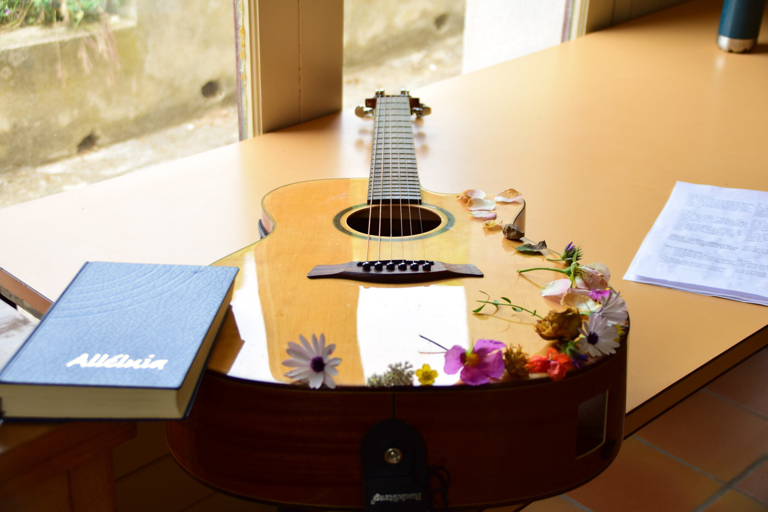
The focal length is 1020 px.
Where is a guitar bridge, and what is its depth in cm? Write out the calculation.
Location: (395, 270)
Endpoints: (306, 275), (478, 270)
Size in pixels = sqrt((478 - 306)^2 + (275 - 270)^2) = 172 px
Physical size ≈ 15.9 cm
Distance from the camera = focal length * physical size / size in pixels = 1020 * 15.9 / 172 = 94.3 cm
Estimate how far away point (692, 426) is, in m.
1.631
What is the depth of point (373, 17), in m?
1.692
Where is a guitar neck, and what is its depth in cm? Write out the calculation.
Location: (393, 154)
Endpoints: (391, 96), (394, 202)
Size in pixels = sqrt((394 - 391)^2 + (202 - 96)^2) = 106 px
Physical size ≈ 13.1 cm
Distance from the camera = focal length * physical size / size in pixels = 1020 * 13.1 / 106 = 126.1 cm
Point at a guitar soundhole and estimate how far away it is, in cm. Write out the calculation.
Location: (394, 220)
Endpoints: (346, 220), (442, 220)
Size in pixels = 442 - 346 = 96 px
Physical size ≈ 10.3 cm
Distance from the camera = focal length * physical size / size in pixels = 1020 * 10.3 / 96 = 109.4 cm
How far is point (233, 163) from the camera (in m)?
1.436
